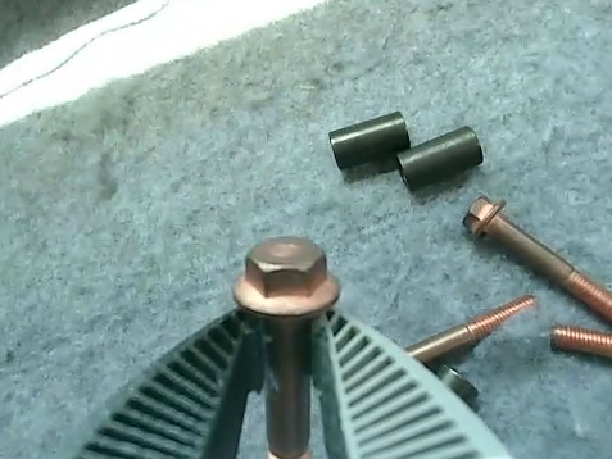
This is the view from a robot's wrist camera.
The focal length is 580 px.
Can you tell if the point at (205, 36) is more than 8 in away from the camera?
Yes

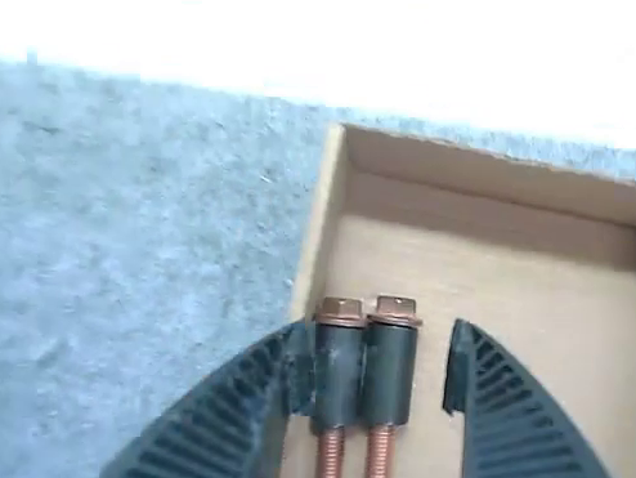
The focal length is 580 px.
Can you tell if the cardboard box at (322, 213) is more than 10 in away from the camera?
No

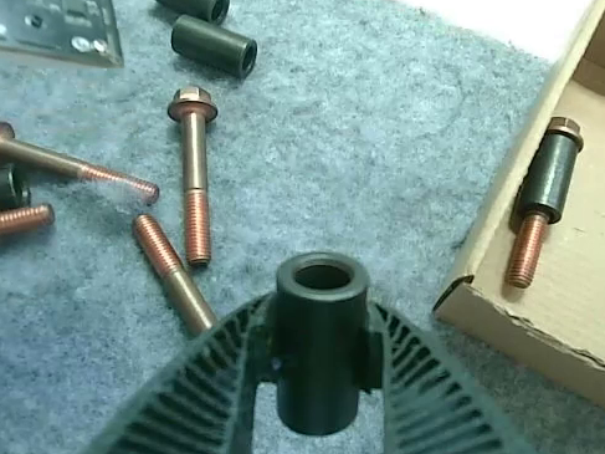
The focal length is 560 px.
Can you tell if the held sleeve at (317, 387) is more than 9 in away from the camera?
No

